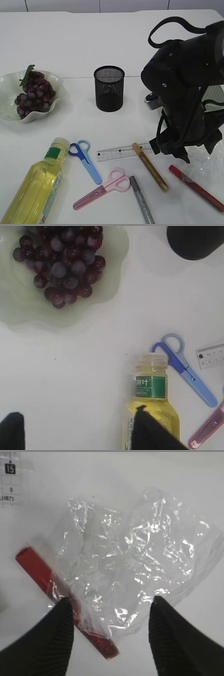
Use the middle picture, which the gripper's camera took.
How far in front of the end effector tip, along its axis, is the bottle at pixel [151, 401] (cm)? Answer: About 24.2 centimetres.
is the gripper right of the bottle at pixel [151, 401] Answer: Nope.
